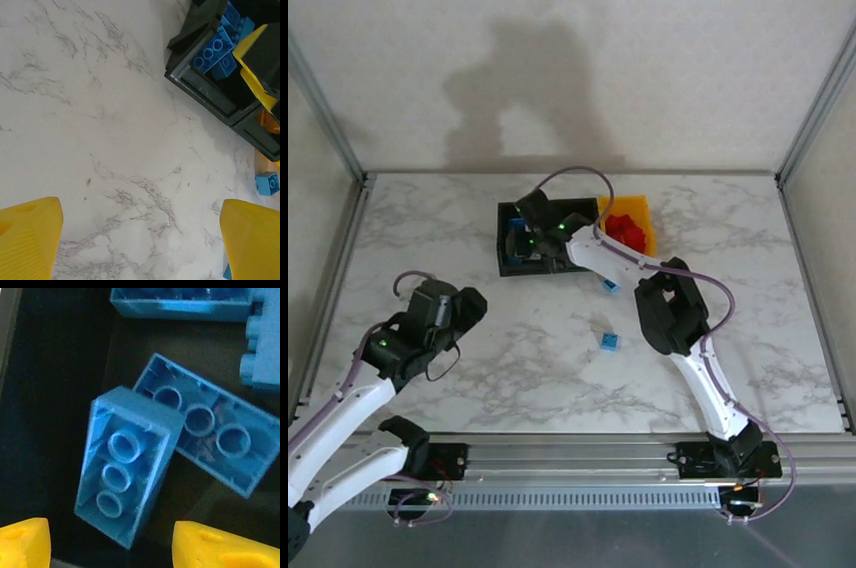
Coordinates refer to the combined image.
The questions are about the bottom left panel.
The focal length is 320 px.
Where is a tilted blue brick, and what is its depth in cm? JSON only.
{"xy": [126, 463], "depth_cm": 13.0}
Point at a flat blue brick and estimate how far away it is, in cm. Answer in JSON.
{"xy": [215, 426], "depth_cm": 13.2}
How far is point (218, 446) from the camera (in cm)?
12.7
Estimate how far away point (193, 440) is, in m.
0.134
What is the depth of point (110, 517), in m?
0.141
